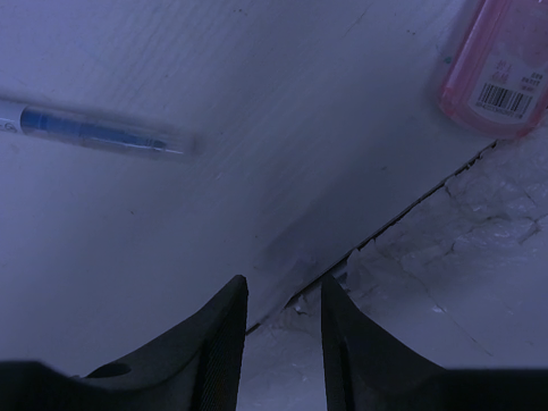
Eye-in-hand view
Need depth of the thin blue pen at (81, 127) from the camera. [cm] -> About 14.7 centimetres
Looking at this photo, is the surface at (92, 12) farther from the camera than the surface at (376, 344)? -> Yes
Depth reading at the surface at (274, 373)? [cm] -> About 17.6 centimetres
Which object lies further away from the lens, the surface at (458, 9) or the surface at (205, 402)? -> The surface at (458, 9)
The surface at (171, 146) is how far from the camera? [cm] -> About 14.7 centimetres
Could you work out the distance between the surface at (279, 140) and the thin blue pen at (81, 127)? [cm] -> About 6.4 centimetres
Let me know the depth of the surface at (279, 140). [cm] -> About 13.9 centimetres
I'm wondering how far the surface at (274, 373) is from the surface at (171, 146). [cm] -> About 9.8 centimetres
